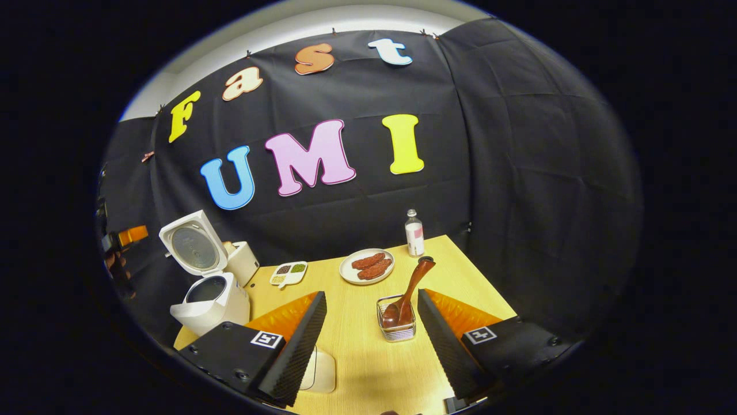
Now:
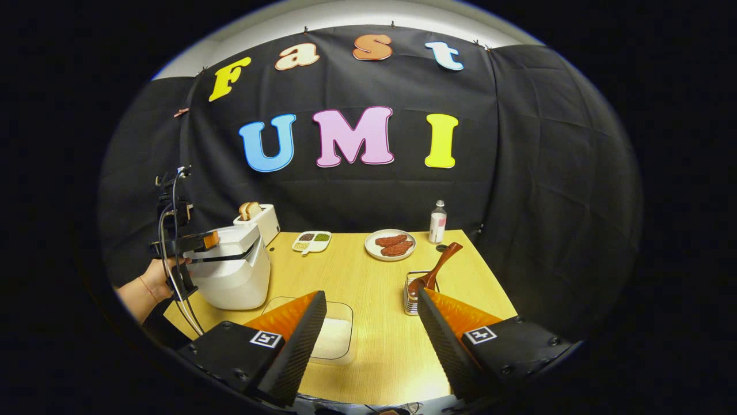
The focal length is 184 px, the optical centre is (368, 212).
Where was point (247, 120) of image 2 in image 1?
[206, 158]
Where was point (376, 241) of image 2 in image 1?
[353, 264]
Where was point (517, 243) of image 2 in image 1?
[512, 235]
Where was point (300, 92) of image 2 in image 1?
[249, 120]
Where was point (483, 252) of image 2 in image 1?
[475, 253]
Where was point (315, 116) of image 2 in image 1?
[267, 144]
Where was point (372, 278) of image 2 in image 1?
[350, 305]
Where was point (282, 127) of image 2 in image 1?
[238, 160]
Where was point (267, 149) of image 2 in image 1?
[229, 186]
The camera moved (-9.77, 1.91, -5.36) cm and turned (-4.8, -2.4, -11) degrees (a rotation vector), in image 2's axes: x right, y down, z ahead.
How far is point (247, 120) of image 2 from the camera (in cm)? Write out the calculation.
In image 1: (206, 158)
Lens distortion: too large to triangulate
Depth ≈ 66.9 cm
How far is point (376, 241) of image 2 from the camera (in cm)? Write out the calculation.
In image 1: (353, 264)
Lens distortion: too large to triangulate
Depth ≈ 73.6 cm
